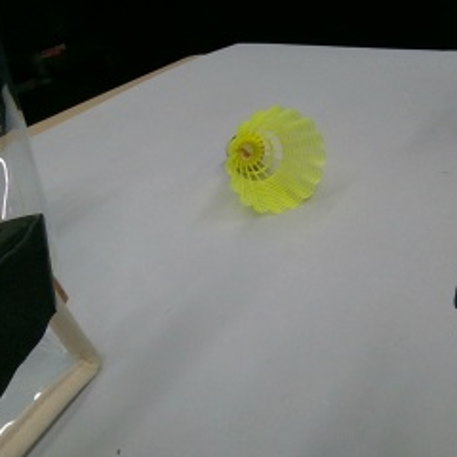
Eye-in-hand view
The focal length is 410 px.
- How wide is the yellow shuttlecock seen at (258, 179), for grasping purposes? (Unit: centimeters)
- 6.1 cm.
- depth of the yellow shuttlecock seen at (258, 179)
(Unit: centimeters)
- 27.2 cm.
